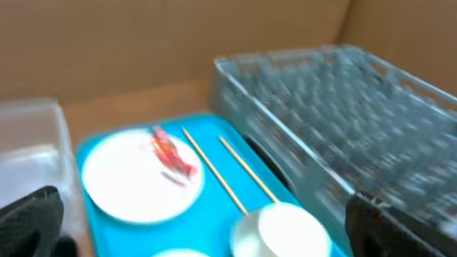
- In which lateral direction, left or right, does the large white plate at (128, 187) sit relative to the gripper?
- Easy: left.
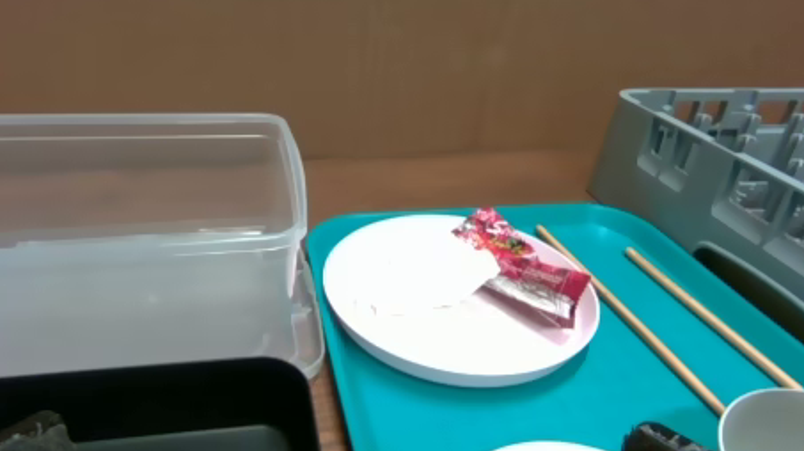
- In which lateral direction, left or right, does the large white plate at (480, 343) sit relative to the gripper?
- Easy: right.
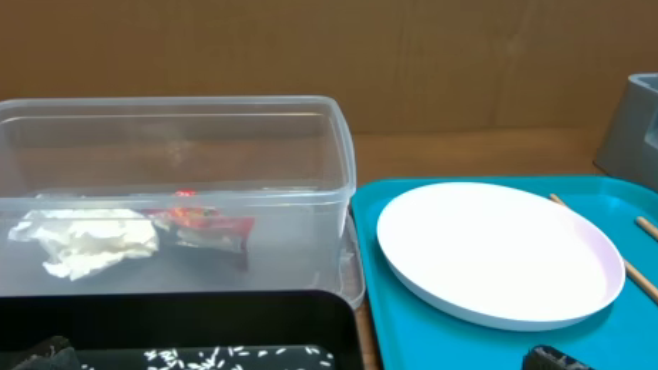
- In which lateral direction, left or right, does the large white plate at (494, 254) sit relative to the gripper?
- Easy: right.
